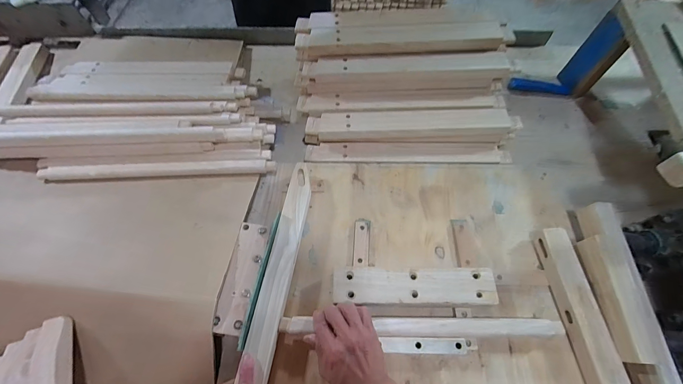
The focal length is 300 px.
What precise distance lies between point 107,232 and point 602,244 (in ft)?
2.65

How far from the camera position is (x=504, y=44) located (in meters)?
0.62

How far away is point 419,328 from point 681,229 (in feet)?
1.46

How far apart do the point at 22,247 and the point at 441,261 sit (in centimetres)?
70.9

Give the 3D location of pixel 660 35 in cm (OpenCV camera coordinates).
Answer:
(57.1, -27.9, 54.3)

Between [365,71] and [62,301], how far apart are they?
654mm

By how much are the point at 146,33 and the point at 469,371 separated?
1.07 metres

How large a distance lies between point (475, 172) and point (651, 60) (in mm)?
333

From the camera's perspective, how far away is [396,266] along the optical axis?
53.1cm

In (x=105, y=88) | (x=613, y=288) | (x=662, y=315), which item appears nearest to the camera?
(x=613, y=288)

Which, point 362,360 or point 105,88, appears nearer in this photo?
point 362,360

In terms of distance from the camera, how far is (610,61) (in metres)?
0.64

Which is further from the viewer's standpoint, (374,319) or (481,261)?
(481,261)

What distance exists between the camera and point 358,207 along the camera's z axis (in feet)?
1.93

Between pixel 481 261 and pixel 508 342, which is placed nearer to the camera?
pixel 508 342

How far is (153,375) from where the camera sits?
0.47m

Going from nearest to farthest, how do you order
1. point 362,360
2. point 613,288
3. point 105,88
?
point 362,360 < point 613,288 < point 105,88

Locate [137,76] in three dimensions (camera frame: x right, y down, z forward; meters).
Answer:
(-0.493, -0.280, 0.732)

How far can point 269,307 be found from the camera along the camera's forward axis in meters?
0.47

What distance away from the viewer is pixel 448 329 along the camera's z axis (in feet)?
1.50

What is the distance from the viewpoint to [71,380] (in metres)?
0.43

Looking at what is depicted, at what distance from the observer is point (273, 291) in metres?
0.48

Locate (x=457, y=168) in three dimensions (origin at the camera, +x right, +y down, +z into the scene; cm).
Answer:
(23.9, -4.8, 62.7)
